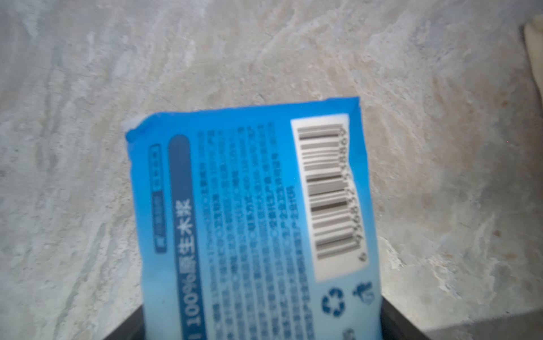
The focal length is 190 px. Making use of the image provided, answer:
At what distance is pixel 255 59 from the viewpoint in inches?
6.03

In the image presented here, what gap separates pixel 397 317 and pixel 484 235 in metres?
0.14

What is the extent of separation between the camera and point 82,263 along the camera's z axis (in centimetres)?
14.7

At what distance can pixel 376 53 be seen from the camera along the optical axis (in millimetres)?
151

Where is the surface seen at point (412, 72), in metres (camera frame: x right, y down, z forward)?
(0.114, -0.074, 0.149)

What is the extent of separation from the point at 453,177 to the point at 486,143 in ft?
0.12

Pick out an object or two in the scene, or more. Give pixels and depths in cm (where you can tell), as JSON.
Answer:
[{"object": "counter", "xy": [441, 176], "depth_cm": 14.4}, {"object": "blue pack", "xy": [250, 221]}]

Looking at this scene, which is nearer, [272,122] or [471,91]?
[272,122]

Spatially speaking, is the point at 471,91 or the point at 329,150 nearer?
the point at 329,150

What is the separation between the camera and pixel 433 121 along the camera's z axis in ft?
0.48

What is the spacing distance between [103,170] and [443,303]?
0.900 ft

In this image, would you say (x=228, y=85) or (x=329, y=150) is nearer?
(x=329, y=150)

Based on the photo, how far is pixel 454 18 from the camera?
0.15m

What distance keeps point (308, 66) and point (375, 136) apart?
0.07 m

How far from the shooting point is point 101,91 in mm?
155

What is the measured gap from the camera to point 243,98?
0.15 meters

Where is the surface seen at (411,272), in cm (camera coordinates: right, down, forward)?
(10.7, 6.8, 14.0)

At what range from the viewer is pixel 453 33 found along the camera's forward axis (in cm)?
15.0
